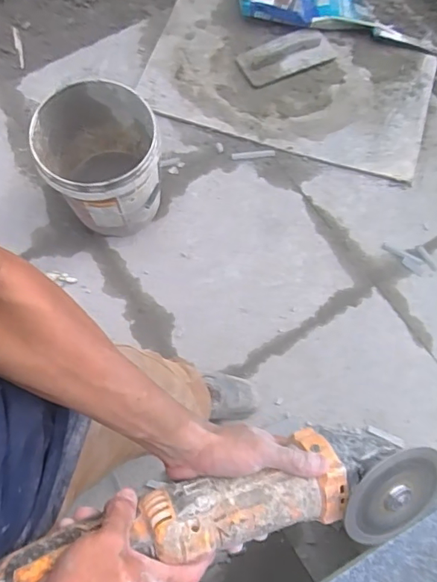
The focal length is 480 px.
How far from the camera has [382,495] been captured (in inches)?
16.61

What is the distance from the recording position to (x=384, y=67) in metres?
1.476

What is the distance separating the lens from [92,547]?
355 millimetres

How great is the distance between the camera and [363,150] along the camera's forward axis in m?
1.426

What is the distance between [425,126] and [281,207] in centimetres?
49.7

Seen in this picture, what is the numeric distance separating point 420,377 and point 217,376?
0.520 m

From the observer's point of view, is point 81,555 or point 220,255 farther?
point 220,255

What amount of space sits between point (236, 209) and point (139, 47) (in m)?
0.640

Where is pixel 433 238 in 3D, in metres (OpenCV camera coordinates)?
(0.598, -0.145, 1.365)

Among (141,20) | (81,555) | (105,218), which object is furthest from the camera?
(141,20)

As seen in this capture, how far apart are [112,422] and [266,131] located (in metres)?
1.222

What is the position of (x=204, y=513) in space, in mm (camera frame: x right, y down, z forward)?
(-12, 185, 395)

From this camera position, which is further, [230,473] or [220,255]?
[220,255]

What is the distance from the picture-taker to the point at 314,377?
1247 millimetres

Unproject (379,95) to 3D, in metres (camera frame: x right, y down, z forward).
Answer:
(0.480, -0.582, 1.470)

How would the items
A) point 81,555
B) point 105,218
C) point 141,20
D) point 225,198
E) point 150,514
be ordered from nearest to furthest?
1. point 81,555
2. point 150,514
3. point 105,218
4. point 225,198
5. point 141,20

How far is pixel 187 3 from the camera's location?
1.618 metres

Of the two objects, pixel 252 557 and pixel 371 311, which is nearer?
pixel 252 557

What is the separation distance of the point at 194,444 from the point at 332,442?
0.428ft

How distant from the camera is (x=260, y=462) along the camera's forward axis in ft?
1.358

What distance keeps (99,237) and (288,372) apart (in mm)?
643

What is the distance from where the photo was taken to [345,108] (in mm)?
1454

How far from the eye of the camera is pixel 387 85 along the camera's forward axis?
4.841ft
